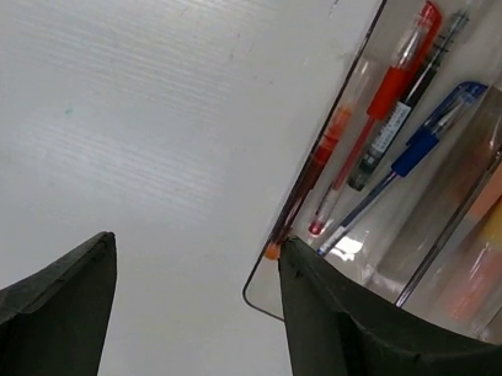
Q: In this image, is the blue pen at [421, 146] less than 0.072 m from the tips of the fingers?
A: no
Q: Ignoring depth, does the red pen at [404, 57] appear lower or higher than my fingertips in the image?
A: higher
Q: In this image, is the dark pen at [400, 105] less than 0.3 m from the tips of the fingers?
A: yes
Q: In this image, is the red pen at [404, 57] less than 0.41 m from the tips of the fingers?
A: yes
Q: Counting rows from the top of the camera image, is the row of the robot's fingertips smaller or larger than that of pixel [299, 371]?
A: smaller
